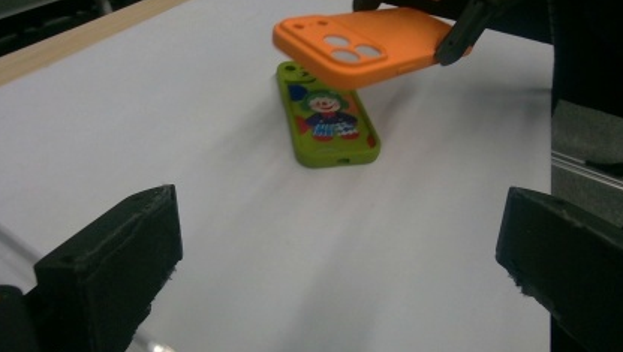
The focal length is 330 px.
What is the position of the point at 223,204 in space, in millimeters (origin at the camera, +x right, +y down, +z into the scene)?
(-66, 21, 243)

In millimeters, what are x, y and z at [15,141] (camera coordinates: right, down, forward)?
(-248, -29, 269)

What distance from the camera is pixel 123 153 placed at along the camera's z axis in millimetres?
269

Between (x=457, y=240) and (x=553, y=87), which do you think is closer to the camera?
(x=457, y=240)

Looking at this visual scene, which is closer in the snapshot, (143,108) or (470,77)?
(143,108)

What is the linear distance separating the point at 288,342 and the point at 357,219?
0.10 meters

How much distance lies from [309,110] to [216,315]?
0.19m

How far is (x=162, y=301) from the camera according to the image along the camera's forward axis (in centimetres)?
19.3

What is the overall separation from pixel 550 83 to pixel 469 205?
0.846ft

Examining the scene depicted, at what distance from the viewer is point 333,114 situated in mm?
307

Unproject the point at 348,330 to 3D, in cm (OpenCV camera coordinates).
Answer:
(2.2, 9.2, 19.2)

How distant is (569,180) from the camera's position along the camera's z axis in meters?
1.27

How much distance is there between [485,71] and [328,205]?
30.1 centimetres

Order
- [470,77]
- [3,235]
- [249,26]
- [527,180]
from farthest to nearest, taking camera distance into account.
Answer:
1. [249,26]
2. [470,77]
3. [527,180]
4. [3,235]

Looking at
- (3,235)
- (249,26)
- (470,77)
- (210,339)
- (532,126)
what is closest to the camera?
(210,339)

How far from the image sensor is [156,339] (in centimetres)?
18.0

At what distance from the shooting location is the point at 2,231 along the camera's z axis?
21.5cm

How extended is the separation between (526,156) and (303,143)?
214 mm

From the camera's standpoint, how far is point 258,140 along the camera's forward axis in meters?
0.29

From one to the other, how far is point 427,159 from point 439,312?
0.14 meters

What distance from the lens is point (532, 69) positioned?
1.370ft

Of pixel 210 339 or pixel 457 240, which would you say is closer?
pixel 210 339

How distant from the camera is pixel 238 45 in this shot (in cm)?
40.0
